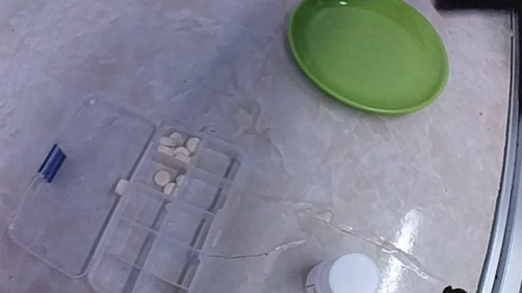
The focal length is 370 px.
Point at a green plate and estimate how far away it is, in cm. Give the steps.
Position in the image: (368, 49)
Edge pixels: (295, 12), (444, 87)
Apparent size = √((444 − 295)² + (87 − 12)²) = 167 px
Actual size ≈ 14.7 cm
Depth = focal length × actual size / apparent size = 370 × 14.7 / 167 = 32.6 cm
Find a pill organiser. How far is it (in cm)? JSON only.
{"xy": [104, 224], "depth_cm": 22.9}
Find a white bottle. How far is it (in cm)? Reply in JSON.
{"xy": [343, 283], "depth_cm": 17.5}
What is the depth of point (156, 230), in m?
0.233
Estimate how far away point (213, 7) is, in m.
0.331
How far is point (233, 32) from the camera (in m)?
0.319
